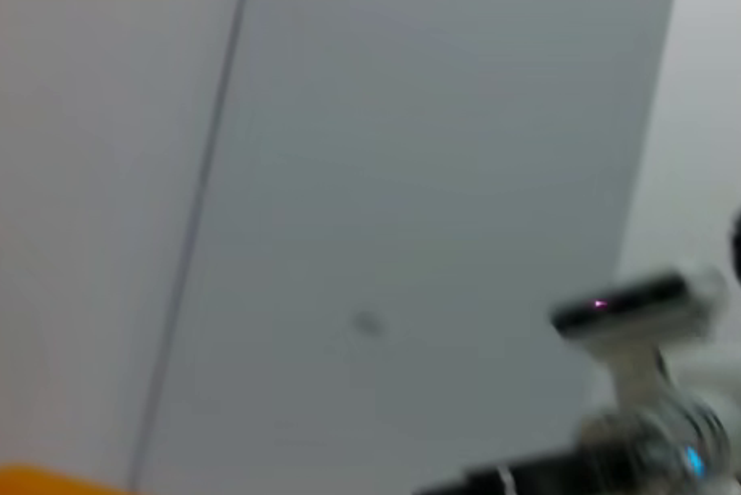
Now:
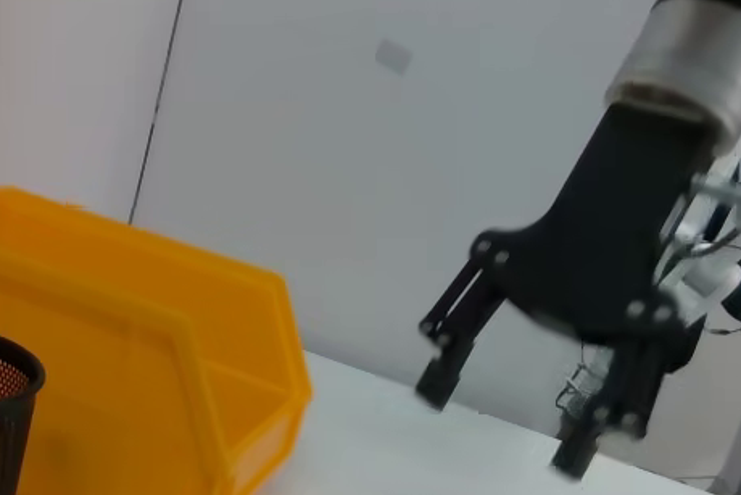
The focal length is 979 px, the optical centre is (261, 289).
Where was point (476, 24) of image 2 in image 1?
[499, 360]
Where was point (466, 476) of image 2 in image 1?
out of view
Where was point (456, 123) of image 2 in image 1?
[494, 448]
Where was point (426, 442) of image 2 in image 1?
out of view
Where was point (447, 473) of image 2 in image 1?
out of view
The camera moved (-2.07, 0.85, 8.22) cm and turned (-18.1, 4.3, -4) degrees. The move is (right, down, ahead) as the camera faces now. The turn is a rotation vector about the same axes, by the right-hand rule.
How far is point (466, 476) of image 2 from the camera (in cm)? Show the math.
In image 1: out of view, so can't triangulate
Depth by eye ≈ 65.0 cm
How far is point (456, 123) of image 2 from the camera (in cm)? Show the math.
In image 1: (494, 448)
Lens distortion: small
Corrected for the turn = (494, 448) rotated by (18.1, -4.3, 4) degrees = (416, 149)
Shift in x = 416 - 456 = -40 px
Pixels from centre = 416 - 261 = 155 px
Depth = (focal length · move right - pixels from centre · move ahead) / shift = (979 · (-2.07) - 155 · 8.22) / (-40) = (-2026.53 - 1274.1) / (-40) = -3300.63 / (-40) = 82.5 cm
